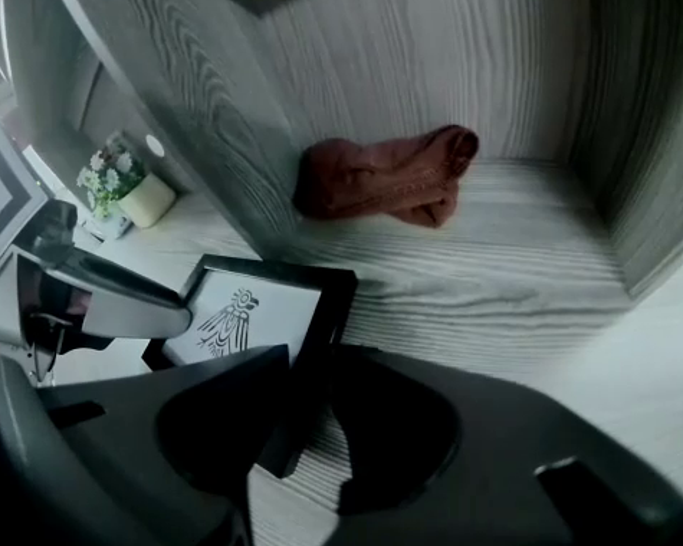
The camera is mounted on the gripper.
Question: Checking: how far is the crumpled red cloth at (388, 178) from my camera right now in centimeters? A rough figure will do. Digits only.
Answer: 15

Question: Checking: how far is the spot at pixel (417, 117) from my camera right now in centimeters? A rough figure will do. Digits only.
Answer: 15

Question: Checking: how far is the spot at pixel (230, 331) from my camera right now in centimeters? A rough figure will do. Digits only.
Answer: 13

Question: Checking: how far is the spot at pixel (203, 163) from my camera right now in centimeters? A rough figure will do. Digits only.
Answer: 9

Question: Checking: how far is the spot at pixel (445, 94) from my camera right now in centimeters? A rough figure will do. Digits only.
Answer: 13

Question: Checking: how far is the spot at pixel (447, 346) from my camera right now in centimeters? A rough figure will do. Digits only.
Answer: 11

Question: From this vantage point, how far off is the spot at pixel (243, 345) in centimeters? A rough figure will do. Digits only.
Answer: 13

